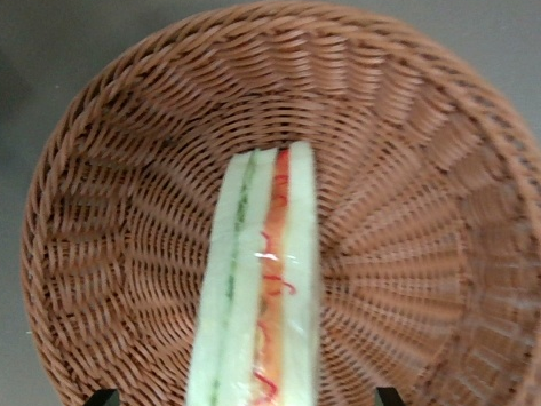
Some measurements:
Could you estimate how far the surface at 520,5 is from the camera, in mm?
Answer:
Depth: 244 mm.
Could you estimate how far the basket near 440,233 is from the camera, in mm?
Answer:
Depth: 255 mm.
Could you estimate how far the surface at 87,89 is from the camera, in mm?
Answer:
Depth: 236 mm.
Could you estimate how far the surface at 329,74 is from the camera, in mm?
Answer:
Depth: 242 mm.
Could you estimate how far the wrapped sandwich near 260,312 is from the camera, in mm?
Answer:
Depth: 182 mm.
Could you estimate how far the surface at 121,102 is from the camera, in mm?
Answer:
Depth: 243 mm.
